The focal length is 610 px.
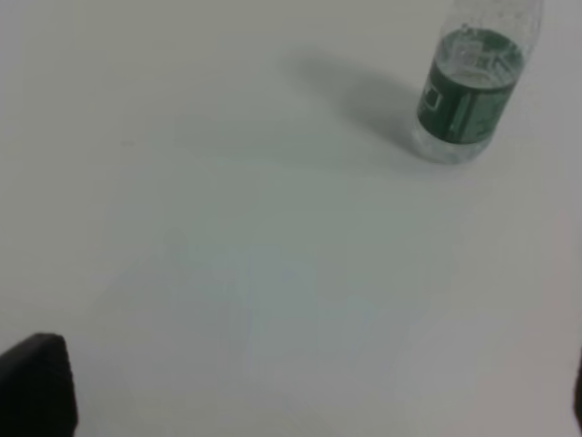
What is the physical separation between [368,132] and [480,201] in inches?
3.64

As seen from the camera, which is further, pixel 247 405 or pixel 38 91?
pixel 38 91

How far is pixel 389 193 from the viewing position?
0.407 meters

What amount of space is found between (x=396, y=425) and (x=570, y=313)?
127 millimetres

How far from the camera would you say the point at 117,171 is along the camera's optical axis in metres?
0.405

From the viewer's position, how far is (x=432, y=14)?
55.0 centimetres

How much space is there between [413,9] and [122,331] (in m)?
0.386

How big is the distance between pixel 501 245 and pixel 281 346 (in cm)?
15.4

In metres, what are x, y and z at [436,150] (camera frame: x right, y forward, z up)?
(0.099, 0.423, 0.046)

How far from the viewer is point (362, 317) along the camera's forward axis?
0.345 meters

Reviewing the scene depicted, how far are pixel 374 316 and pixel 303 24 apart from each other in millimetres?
288

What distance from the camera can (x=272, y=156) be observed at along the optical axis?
0.423 meters

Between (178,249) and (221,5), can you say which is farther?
(221,5)

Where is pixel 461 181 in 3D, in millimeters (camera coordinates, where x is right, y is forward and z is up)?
(115, 418, 24)

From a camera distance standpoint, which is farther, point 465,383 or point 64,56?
point 64,56

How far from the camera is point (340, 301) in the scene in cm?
35.1

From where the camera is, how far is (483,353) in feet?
1.102

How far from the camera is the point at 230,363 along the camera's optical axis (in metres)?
0.322

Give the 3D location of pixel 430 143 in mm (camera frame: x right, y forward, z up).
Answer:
(94, 422, 51)

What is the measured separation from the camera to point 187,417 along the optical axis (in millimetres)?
302

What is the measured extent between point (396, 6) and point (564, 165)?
0.707 feet
